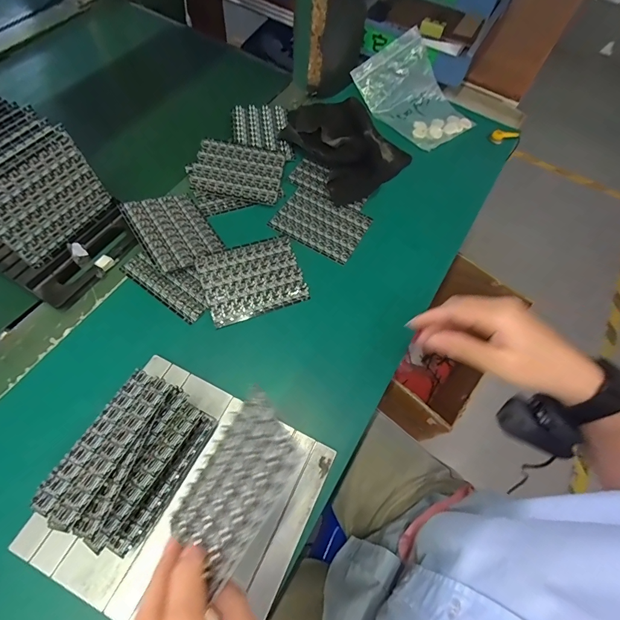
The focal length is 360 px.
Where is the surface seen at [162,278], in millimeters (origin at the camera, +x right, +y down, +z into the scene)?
(-164, -35, 405)

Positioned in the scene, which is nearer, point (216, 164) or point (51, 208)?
point (51, 208)

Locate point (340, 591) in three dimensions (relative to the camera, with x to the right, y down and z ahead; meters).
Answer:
(0.034, 0.310, 0.401)

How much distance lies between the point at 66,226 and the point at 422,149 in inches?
18.68

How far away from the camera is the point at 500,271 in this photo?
1.678 meters

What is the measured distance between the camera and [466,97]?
62.2cm

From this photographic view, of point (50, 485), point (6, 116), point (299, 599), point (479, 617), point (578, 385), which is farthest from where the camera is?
point (299, 599)

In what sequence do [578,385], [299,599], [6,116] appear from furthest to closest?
[299,599] → [6,116] → [578,385]

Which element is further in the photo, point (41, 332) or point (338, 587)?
point (338, 587)

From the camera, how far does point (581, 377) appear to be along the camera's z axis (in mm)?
281

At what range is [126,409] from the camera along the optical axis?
11.03 inches

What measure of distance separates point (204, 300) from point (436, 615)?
0.327 metres

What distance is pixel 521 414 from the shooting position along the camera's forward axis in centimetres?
30.2

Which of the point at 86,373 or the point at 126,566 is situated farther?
the point at 86,373

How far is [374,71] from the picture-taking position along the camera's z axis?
559 millimetres

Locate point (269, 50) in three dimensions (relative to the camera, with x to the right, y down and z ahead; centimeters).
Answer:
(-13.3, -84.9, 119.1)

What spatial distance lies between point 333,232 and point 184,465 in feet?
0.998

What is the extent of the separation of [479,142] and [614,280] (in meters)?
1.345

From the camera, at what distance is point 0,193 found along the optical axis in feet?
1.091

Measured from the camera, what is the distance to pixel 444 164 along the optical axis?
0.544 meters

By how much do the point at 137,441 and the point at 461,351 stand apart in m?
0.263

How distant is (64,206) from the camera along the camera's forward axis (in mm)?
382

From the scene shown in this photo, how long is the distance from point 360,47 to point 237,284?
47.5 cm
